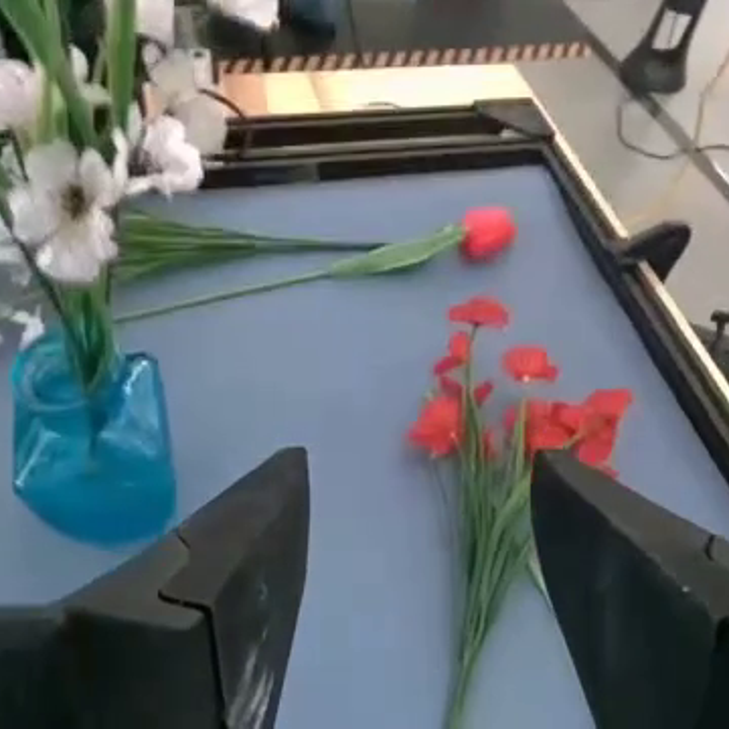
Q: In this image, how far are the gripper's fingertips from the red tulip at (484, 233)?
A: 41.8 centimetres.
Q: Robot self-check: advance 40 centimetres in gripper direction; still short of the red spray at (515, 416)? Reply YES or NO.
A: NO.
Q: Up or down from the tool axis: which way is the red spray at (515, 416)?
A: Down.
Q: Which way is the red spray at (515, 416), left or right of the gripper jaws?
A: Right.
